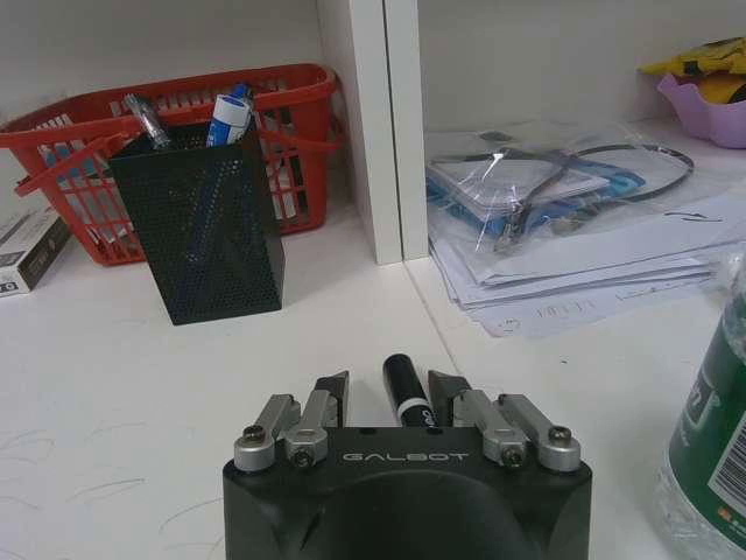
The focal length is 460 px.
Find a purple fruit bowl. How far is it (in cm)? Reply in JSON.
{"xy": [711, 121], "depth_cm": 44.4}
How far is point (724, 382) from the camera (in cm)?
12.3
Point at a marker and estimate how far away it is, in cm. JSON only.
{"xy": [415, 413], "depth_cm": 18.0}
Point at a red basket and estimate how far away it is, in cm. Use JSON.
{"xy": [65, 140], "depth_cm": 30.0}
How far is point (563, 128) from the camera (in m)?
0.51
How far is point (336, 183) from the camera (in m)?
0.48
